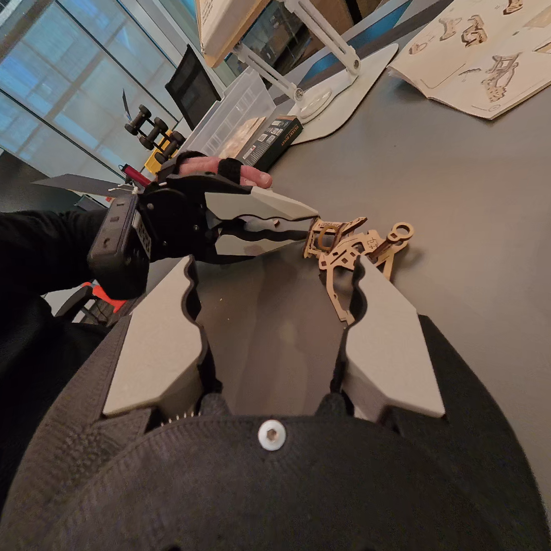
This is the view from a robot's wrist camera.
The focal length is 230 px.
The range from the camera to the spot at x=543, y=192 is 12.6cm.
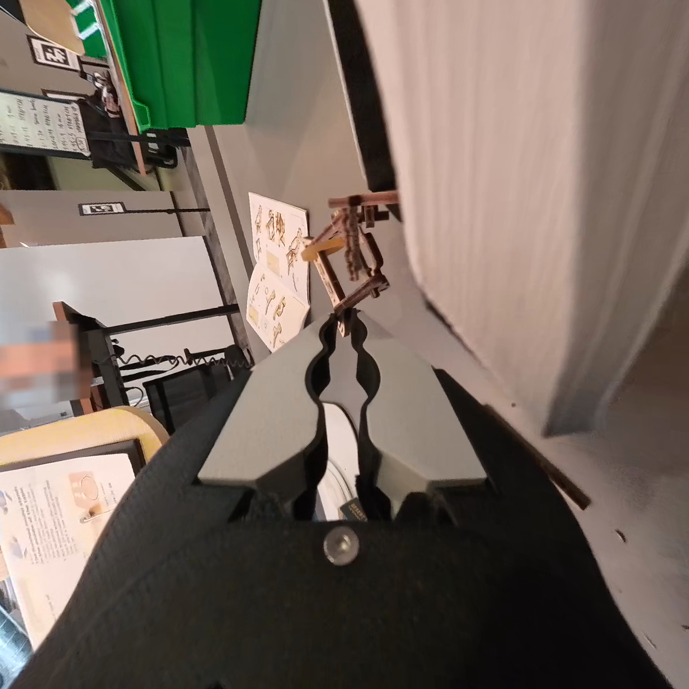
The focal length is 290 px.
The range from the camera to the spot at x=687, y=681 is 10.1cm.
